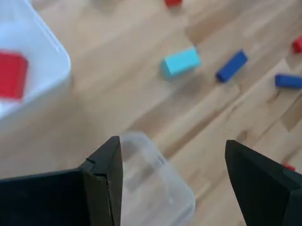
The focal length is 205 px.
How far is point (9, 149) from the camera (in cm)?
27.6
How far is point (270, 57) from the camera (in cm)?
43.6
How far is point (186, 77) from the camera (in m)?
0.368
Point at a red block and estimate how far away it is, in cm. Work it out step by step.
Location: (8, 74)
Opposite edges: (4, 99), (12, 52)
Apparent size = √((12 − 4)² + (99 − 52)²) = 48 px
Actual size ≈ 6.1 cm
Distance = focal length × actual size ÷ apparent size = 205 × 6.1 ÷ 48 = 26.1 cm
